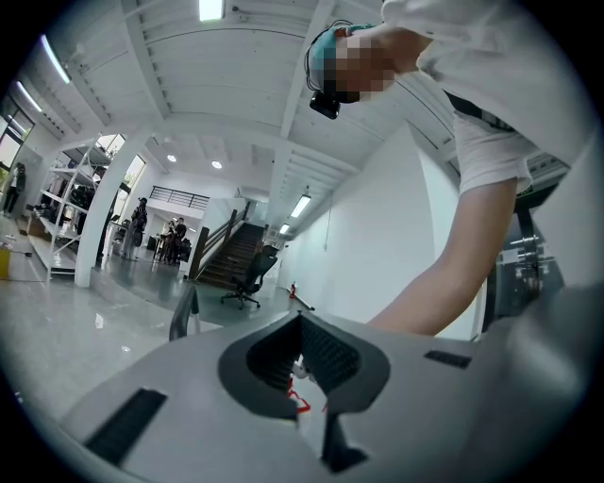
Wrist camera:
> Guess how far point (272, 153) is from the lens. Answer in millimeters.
3771 millimeters
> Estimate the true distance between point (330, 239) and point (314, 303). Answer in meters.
1.224 meters
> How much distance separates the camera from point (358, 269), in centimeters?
161.2 centimeters
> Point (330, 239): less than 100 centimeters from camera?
no
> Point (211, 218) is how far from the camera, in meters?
3.131 meters
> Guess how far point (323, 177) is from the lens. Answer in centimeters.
256.0 centimeters
